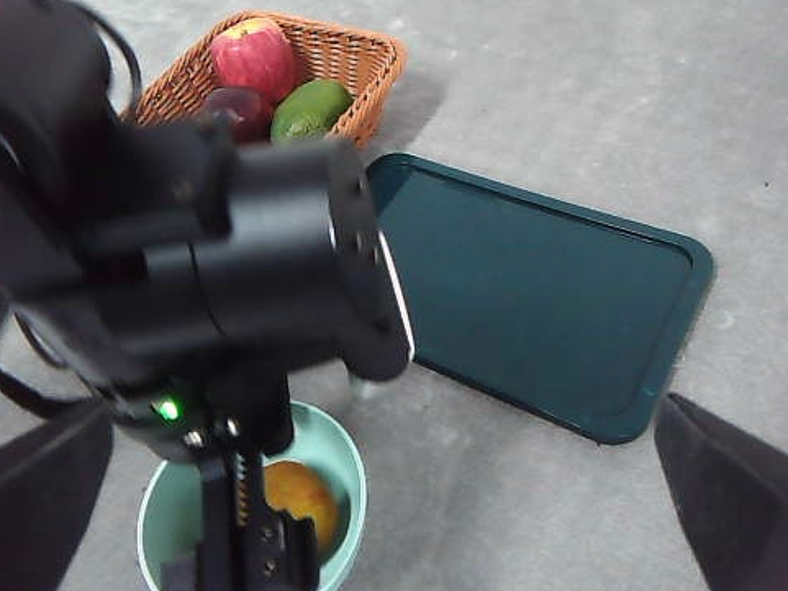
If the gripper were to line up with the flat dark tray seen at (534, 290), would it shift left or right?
right
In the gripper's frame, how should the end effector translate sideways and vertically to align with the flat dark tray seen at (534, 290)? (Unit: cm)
10.2 to the right, 14.0 down
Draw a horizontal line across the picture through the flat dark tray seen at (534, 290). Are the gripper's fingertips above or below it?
below
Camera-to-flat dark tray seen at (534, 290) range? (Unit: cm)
50.0
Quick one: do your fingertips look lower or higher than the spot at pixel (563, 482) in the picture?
higher
